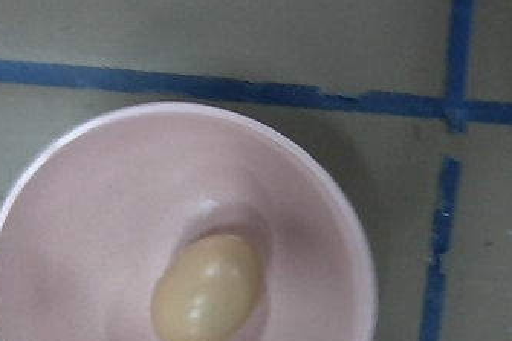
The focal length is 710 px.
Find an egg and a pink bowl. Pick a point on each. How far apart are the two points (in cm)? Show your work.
Egg: at (207, 295), depth ≈ 30.0 cm
Pink bowl: at (149, 178), depth ≈ 31.6 cm
Difference in the image plane ≈ 5.8 cm
Depth difference = 31.6 - 30.0 = 1.6 cm
Straight-line distance = √(difference in the image plane² + depth difference²) = √(5.8² + 1.6²) = 6.0 cm
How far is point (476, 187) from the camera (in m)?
0.33
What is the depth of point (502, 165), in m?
0.33
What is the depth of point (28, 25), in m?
0.31
